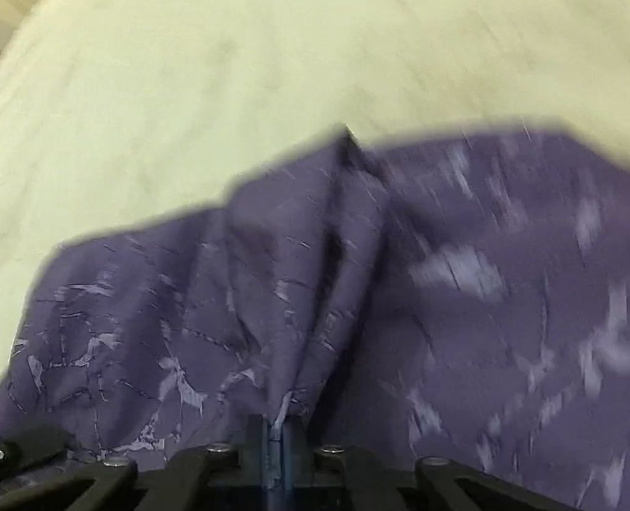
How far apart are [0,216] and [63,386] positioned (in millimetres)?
400

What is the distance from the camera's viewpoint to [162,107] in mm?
373

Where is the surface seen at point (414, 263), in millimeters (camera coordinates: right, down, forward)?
(38, 2, 176)

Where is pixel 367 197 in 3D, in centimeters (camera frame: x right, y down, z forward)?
(2.1, -2.3, 18.1)

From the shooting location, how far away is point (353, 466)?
9.2 cm

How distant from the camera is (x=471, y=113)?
0.209 meters

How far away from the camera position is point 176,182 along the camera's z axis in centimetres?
30.0

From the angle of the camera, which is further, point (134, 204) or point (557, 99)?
point (134, 204)

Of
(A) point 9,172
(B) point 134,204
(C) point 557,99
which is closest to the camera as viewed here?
(C) point 557,99

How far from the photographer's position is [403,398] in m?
0.150

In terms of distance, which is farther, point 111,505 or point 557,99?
point 557,99

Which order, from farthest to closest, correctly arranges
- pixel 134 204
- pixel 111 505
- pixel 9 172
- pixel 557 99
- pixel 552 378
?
pixel 9 172 > pixel 134 204 > pixel 557 99 > pixel 552 378 > pixel 111 505

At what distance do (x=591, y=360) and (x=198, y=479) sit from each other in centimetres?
12.4

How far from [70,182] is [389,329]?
373 millimetres

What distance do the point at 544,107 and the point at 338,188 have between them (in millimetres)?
107

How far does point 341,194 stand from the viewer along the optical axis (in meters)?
0.183

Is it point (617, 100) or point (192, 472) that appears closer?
point (192, 472)

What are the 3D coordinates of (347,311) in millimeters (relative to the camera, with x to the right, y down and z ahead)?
(11, 19, 159)

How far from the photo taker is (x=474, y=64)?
22.1cm

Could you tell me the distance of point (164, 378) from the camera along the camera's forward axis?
0.622 ft

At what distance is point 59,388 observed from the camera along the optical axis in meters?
0.196

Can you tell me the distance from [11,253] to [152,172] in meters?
0.230

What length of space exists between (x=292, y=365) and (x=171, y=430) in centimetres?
7.1
